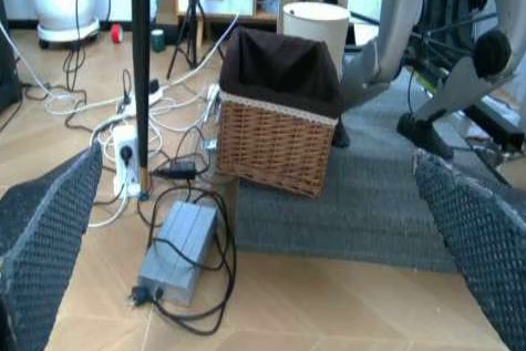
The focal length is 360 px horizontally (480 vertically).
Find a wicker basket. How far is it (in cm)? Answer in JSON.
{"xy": [274, 145], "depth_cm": 95.3}
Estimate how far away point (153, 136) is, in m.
1.49
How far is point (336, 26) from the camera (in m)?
1.27
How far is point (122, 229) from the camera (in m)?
1.08
